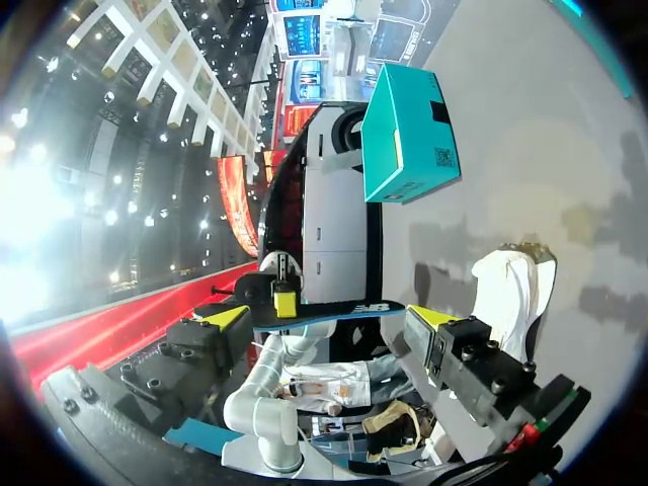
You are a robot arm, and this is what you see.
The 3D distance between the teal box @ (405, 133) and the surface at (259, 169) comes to 7.4 m.
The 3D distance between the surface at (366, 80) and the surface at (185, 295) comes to 8.2 m.
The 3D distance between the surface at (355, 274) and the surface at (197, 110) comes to 7.0 m.
